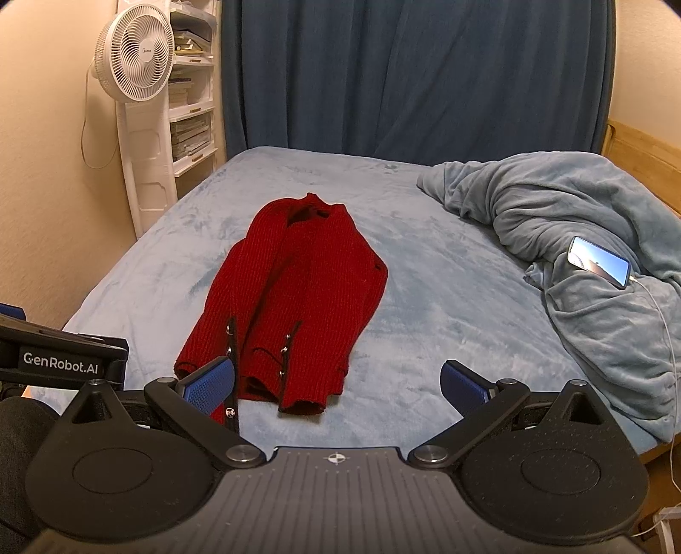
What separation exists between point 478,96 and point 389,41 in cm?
49.4

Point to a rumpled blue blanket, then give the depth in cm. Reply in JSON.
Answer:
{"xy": [550, 206], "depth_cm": 66.6}

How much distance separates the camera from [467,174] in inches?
39.99

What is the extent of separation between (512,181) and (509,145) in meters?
0.845

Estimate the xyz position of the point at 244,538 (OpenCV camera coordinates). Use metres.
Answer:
(-0.014, 0.038, 0.036)

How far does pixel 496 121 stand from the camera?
1.286 m

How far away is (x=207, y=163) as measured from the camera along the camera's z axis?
1.425 m

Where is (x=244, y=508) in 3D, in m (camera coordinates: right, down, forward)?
(-0.016, 0.036, 0.042)

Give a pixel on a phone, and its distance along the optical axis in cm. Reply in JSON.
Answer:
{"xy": [599, 260], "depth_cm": 51.9}

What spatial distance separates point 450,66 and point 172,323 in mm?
1501

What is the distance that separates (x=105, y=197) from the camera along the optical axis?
0.984m

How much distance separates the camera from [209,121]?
4.457 ft

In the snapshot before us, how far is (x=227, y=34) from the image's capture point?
3.593ft

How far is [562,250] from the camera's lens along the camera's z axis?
59.9cm

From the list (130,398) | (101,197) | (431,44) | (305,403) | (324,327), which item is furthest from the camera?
(431,44)

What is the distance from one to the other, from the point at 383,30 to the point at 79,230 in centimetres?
152.7

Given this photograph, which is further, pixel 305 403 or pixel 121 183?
pixel 121 183

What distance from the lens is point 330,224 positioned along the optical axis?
0.725 metres

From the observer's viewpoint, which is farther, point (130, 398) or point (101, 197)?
point (101, 197)
